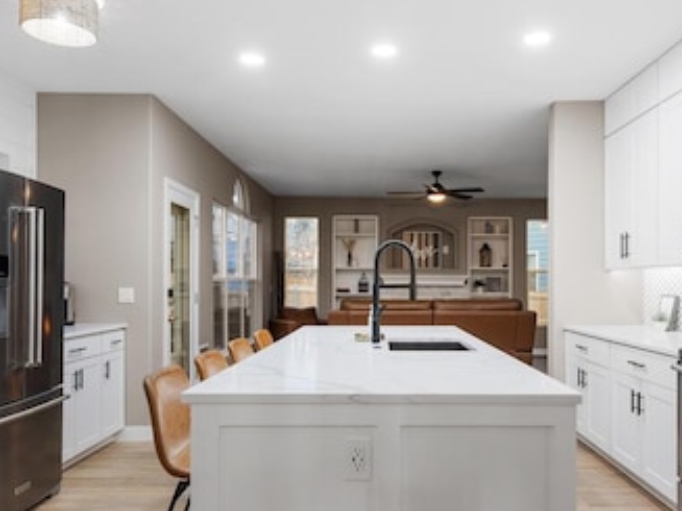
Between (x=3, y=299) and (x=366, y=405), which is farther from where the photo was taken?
(x=3, y=299)

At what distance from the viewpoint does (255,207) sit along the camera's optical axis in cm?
974

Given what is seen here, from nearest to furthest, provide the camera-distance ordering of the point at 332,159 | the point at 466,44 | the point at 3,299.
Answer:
the point at 3,299 < the point at 466,44 < the point at 332,159

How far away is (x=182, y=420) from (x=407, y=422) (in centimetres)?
103

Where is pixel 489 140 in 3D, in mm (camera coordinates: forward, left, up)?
(6618, -1574, 1201)

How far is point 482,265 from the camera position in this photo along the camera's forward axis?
1115 cm

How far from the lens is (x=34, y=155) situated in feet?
16.9

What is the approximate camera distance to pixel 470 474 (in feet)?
5.55

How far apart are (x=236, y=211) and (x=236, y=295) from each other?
107 cm

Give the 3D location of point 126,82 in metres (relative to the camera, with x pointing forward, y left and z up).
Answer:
(4.84, 1.55, 1.26)

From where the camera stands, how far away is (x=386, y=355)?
8.51 ft

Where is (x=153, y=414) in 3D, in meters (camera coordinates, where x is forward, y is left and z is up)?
(2.11, 0.60, -0.52)

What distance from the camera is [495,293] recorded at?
11139 millimetres

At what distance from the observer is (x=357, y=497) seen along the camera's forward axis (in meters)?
1.72

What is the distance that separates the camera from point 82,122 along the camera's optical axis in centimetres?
515

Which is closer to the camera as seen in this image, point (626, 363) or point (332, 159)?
point (626, 363)

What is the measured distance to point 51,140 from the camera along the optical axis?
5.17 metres

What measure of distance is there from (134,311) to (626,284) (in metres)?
3.90

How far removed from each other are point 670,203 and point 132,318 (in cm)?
396

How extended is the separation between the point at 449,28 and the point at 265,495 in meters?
2.89

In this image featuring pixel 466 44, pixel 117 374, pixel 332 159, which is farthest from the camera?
pixel 332 159

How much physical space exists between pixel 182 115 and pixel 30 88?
47.4 inches
